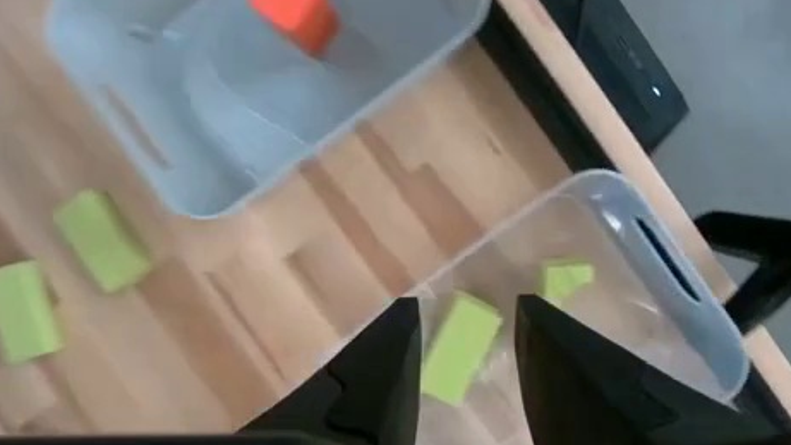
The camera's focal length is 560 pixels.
Of two statements, 'the lime green bar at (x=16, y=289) is left of the centre' and 'the lime green bar is right of the centre', which is true, the second or the first?
[A] the second
[B] the first
Answer: B
Would the horizontal pixel coordinate of the centre be larger than that of the lime green bar?
[A] no
[B] yes
Answer: B
